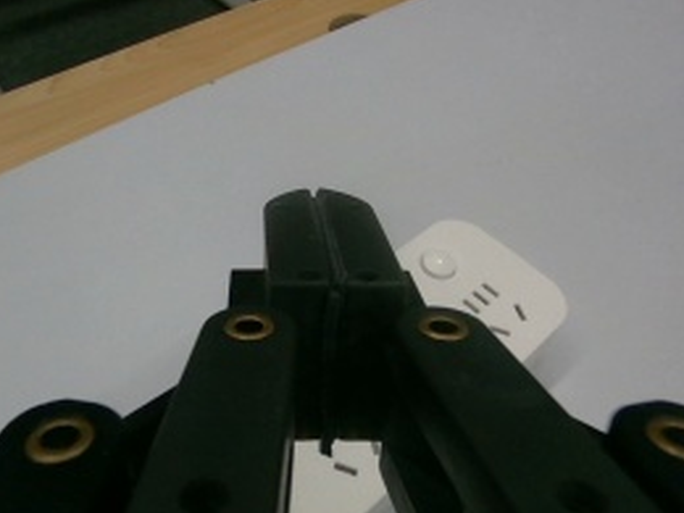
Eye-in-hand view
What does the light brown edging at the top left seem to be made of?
It seems to be made of wood or a wood-look material.
Point (440, 151) and the strip at (485, 295): which one is nearer to the camera?
strip at (485, 295)
Does the camera see point (448, 80) at a greater distance than point (69, 146)?
yes
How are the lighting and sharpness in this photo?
Dim and slightly blurry
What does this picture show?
A closed black gripper is held over a white power strip lying on a pale surface, with a light wooden edge near the top left.
camera distance: point (624, 335) less than point (259, 67)?
yes
